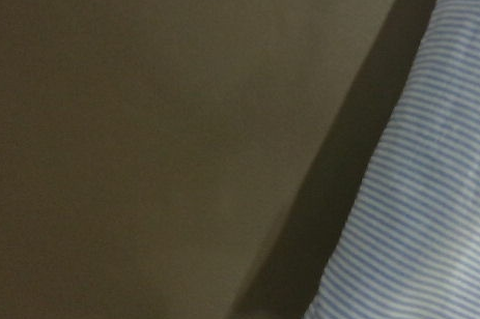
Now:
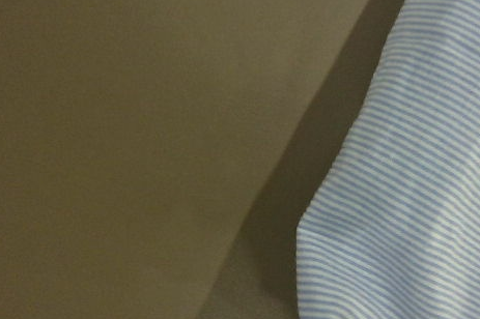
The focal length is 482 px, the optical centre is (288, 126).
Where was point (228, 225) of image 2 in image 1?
[267, 207]
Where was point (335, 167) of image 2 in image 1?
[388, 141]
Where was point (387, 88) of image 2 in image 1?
[443, 55]
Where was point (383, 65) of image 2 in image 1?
[434, 30]
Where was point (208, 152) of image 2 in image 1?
[246, 128]
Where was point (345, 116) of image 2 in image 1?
[390, 88]
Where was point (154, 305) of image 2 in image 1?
[189, 295]
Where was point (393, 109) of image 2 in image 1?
[449, 78]
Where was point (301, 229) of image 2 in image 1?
[348, 210]
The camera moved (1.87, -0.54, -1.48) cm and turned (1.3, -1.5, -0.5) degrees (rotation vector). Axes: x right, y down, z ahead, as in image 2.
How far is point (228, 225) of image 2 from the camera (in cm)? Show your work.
In image 1: (267, 207)
Lens distortion: small
Without the rotation = (267, 207) rotated by (-1.3, 1.5, 0.5) degrees = (279, 218)
Shift in x = 279 - 228 = 51 px
Pixels from centre = 279 - 288 = -9 px
Depth = (focal length · move right - pixels from centre · move ahead) / shift = (482 · 1.87 - (-9) · (-1.48)) / 51 = (901.34 - 13.32) / 51 = 888.02 / 51 = 17.4 cm
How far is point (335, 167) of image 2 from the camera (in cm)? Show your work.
In image 1: (388, 141)
Lens distortion: small
Without the rotation = (388, 141) rotated by (-1.3, 1.5, 0.5) degrees = (401, 153)
Shift in x = 401 - 335 = 66 px
Pixels from centre = 401 - 288 = 113 px
Depth = (focal length · move right - pixels from centre · move ahead) / shift = (482 · 1.87 - 113 · (-1.48)) / 66 = (901.34 - (-167.24)) / 66 = 1068.58 / 66 = 16.2 cm
